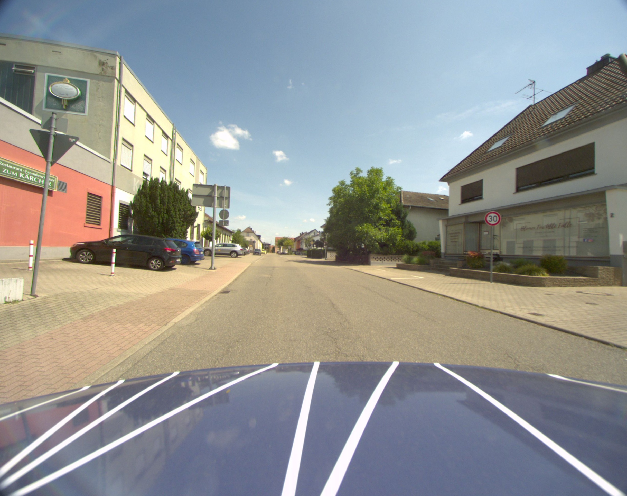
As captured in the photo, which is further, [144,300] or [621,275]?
[621,275]

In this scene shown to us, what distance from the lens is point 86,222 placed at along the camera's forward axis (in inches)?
457

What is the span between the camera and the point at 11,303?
4.57 metres

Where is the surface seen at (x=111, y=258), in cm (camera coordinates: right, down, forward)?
(-686, 35, 807)

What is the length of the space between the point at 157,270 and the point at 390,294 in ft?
32.0

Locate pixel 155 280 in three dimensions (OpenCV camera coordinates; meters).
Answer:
(-6.14, 1.25, 9.20)

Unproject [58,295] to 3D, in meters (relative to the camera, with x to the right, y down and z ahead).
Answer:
(-6.26, 1.16, 5.87)

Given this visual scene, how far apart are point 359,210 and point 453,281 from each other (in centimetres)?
1454

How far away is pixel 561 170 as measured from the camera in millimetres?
11674

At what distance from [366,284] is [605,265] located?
9.91m

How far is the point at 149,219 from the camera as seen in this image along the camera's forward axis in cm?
1434

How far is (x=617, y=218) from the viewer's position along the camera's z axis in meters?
9.00

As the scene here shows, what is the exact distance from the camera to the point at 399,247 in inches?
872

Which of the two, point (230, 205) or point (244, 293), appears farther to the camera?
point (230, 205)

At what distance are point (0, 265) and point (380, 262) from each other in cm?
2134

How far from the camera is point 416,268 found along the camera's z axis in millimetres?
15050

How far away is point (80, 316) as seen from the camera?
4.78 meters

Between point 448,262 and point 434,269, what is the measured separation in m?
1.40

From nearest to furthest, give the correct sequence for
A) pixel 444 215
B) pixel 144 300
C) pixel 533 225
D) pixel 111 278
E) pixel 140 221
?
pixel 144 300 → pixel 111 278 → pixel 533 225 → pixel 140 221 → pixel 444 215

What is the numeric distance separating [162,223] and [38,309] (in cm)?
1116

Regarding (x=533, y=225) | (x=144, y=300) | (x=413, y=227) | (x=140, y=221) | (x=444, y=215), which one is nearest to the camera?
(x=144, y=300)

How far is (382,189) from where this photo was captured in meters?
22.8

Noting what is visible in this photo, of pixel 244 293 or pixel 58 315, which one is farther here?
pixel 244 293
